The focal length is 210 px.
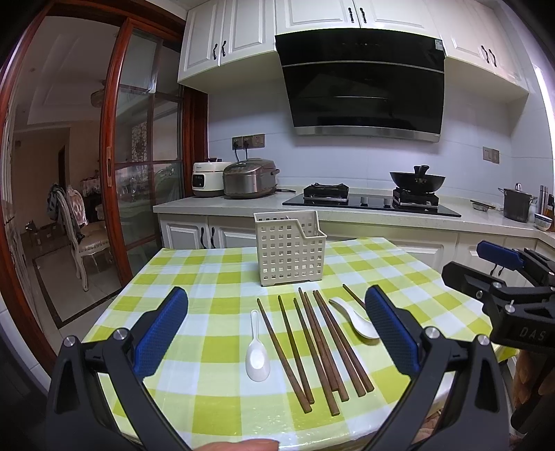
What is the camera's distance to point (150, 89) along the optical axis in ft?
3.386

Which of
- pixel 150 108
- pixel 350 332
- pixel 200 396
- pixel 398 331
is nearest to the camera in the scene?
pixel 398 331

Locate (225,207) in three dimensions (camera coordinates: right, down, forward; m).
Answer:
(-0.227, -0.092, 0.927)

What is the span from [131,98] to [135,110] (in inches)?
3.71

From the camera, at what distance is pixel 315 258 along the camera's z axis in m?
0.455

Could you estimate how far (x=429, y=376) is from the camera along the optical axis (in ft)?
0.141

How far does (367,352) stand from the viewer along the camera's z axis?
255 millimetres

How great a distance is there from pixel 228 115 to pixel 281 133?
459mm

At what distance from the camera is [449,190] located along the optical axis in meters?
1.045

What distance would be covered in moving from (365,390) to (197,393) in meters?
0.208

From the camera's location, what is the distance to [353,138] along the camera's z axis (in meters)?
1.190

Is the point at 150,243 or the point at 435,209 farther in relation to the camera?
the point at 150,243

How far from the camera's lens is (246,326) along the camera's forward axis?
0.329 metres

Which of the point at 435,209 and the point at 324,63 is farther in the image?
the point at 324,63

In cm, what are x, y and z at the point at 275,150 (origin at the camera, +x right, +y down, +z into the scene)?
(-1.1, -53.0, 138.3)

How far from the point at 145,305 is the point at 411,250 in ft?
2.863

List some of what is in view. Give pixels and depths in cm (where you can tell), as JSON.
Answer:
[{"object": "cream perforated utensil holder", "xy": [289, 248], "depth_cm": 43.9}, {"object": "kitchen counter", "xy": [347, 212], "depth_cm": 74.7}, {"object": "green-and-white checked cloth", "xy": [194, 278], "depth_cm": 49.1}, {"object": "glass sliding door", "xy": [146, 173]}]

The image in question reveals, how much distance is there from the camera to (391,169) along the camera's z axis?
3.804 feet
